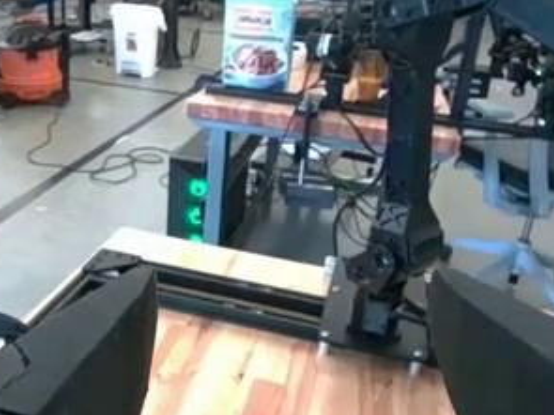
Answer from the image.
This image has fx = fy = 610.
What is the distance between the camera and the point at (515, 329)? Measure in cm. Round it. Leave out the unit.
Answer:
8
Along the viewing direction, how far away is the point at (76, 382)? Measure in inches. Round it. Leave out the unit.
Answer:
3
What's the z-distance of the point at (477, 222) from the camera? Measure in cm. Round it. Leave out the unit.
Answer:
316
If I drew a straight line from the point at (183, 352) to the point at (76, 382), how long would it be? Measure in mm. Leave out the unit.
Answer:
657
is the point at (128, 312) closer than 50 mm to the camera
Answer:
no
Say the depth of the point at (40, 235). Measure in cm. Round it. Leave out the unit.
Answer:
272
